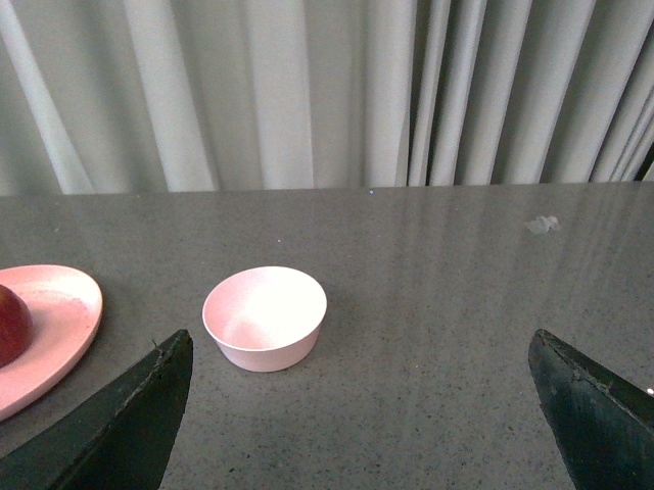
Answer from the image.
side shift to align with the bowl seen at x=262, y=315: Left by 8.1 cm
lateral correction for the apple seen at x=14, y=313: Left
fingers to the bowl seen at x=262, y=315 forward along the approach axis: 27.5 cm
TCP to the apple seen at x=14, y=313 along tool axis: 22.4 cm
